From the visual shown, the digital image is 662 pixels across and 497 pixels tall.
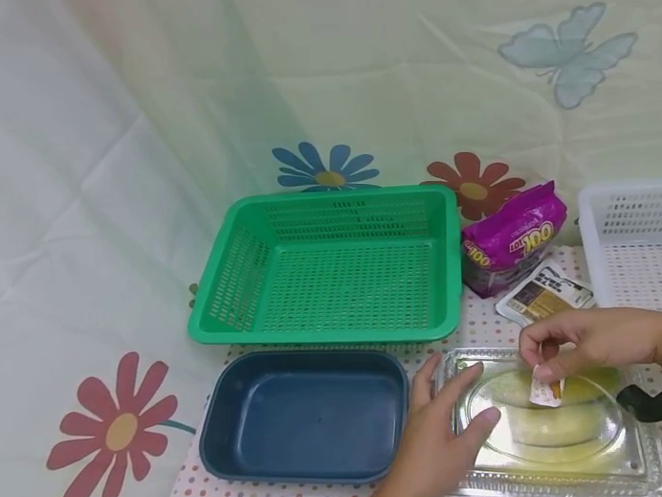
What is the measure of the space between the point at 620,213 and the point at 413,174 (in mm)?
297

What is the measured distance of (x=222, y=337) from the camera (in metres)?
0.668

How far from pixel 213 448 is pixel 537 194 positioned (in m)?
0.523

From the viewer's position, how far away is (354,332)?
0.661 meters

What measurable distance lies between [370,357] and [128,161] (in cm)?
39.9

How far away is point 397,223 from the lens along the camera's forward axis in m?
0.725

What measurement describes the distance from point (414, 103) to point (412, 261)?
279 mm

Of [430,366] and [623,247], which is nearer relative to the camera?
[430,366]

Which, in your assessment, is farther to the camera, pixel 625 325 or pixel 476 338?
pixel 476 338

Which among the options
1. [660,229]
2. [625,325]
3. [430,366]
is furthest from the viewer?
[660,229]

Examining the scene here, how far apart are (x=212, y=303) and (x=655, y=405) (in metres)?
0.547

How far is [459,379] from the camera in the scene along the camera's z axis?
18.16 inches

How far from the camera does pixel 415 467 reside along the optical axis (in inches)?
15.78

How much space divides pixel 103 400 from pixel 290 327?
25.4 centimetres

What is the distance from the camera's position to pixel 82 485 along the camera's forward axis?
501 mm

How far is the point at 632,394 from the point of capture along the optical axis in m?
0.389

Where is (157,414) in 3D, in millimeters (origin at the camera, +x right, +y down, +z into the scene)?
(-208, 225, 592)

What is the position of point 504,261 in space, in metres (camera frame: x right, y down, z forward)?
(0.214, 0.018, 0.533)

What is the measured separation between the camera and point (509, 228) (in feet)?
1.744

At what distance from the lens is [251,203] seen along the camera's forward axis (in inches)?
29.62

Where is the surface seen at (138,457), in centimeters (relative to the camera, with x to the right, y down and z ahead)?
(-22.0, 27.0, 56.6)

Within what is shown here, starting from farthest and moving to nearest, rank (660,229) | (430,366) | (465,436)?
(660,229)
(430,366)
(465,436)

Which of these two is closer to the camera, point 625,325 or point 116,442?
point 625,325
